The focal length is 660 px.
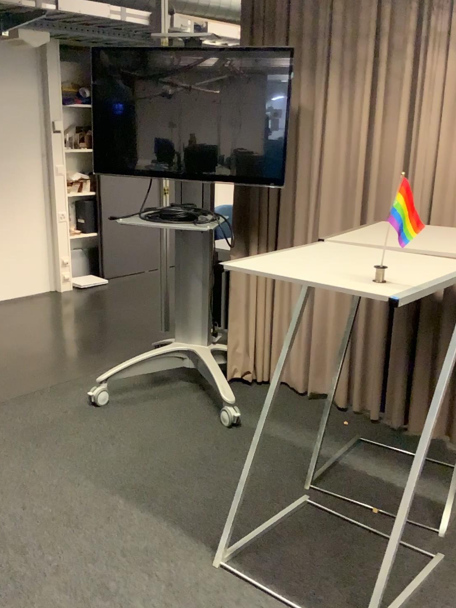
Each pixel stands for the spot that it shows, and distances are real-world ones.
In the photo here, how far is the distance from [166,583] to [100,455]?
0.97 m

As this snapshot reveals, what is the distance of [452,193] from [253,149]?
39.1 inches

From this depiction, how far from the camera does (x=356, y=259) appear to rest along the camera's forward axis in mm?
2120

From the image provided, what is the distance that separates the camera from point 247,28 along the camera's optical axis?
372 centimetres

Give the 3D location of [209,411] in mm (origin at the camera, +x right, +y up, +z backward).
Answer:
(-100, -590, -3615)

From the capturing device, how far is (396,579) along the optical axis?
2.27 m

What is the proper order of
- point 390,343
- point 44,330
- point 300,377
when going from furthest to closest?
point 44,330 > point 300,377 > point 390,343

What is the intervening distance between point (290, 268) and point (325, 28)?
1829mm

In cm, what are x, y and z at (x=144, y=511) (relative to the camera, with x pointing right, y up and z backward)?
(-34, -84, -264)

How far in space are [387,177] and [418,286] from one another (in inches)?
60.7

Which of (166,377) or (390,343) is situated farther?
(166,377)

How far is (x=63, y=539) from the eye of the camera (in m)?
2.44

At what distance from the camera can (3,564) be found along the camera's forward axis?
228 cm

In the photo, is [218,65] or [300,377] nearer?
[218,65]

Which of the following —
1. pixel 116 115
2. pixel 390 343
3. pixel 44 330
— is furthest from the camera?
pixel 44 330

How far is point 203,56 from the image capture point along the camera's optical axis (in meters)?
3.38

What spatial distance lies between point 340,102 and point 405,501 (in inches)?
82.4

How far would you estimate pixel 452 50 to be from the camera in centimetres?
293

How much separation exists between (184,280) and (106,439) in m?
1.07

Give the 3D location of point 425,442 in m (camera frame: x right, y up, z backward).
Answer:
(0.60, -0.42, -2.03)

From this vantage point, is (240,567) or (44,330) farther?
(44,330)

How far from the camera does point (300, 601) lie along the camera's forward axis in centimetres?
215

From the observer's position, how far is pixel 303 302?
369cm
